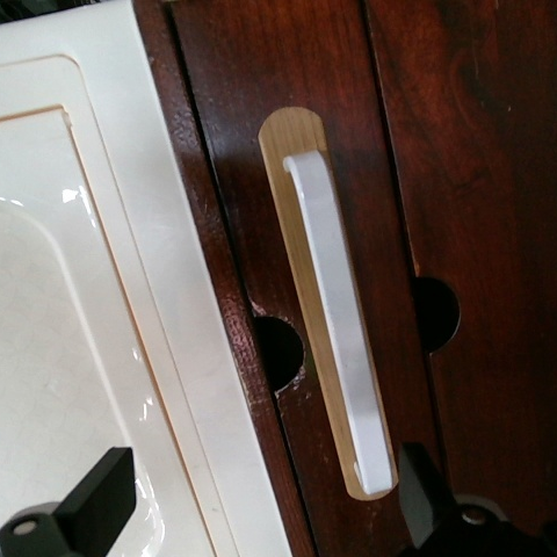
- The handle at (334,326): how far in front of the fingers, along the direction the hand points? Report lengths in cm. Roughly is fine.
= 3
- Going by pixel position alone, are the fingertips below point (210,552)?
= no
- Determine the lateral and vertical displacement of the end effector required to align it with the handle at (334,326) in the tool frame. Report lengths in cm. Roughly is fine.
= right: 3; up: 3
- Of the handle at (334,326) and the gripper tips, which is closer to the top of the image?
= the handle at (334,326)
